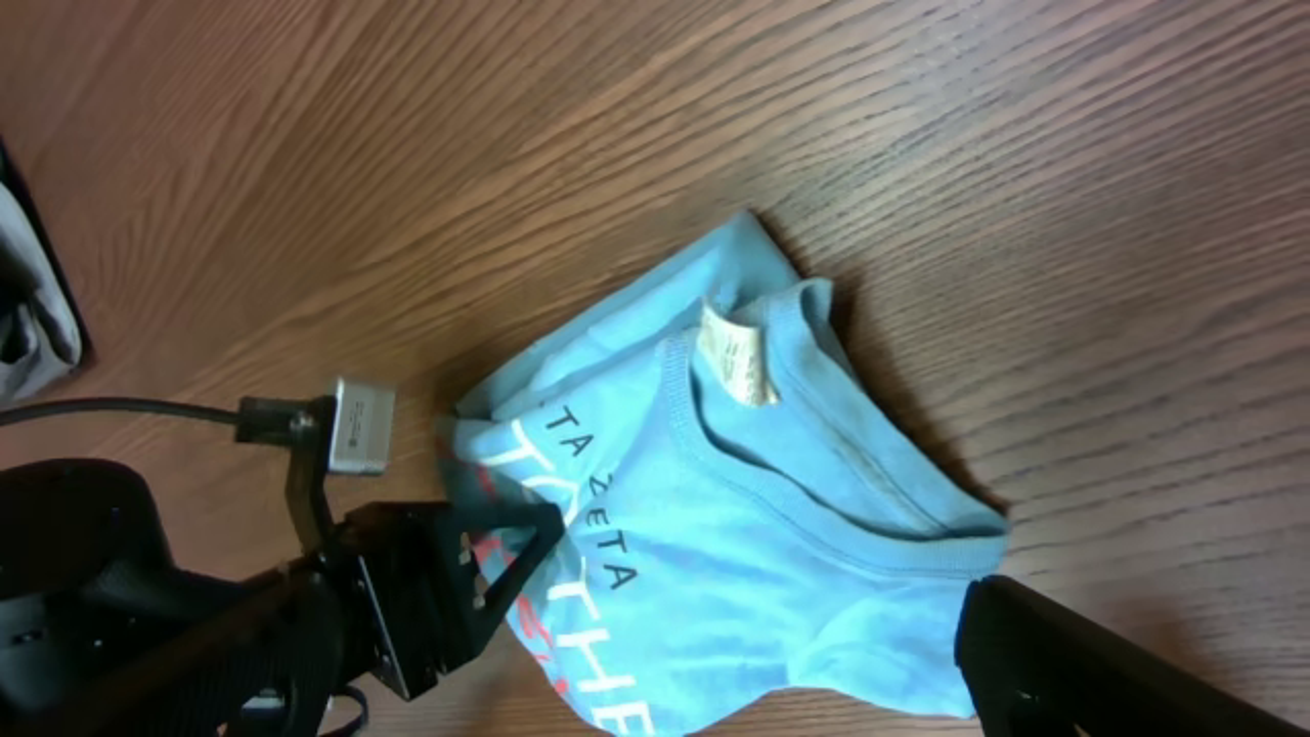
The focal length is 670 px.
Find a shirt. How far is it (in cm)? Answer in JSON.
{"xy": [778, 492], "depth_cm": 25.9}
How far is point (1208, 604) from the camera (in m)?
0.23
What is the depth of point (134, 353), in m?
0.52
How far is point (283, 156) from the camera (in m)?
0.38
